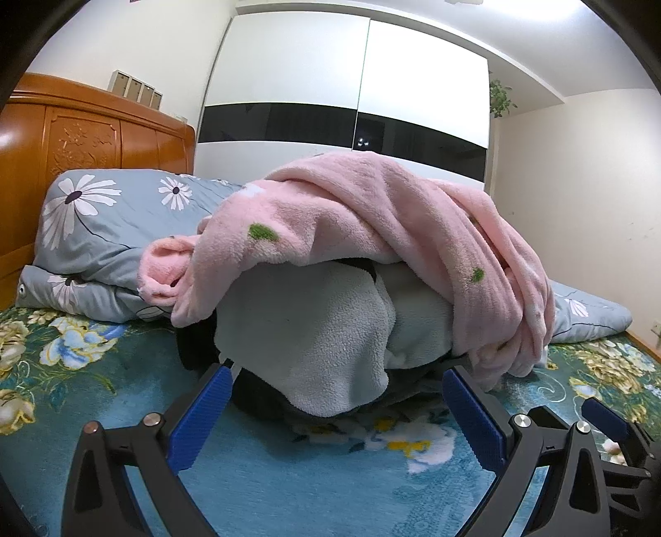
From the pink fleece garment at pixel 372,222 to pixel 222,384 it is 142 mm.
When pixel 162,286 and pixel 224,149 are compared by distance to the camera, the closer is pixel 162,286.
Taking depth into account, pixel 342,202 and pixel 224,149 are 1638 mm apart.
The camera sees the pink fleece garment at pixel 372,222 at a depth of 176 mm.
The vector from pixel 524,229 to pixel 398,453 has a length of 3084 mm.
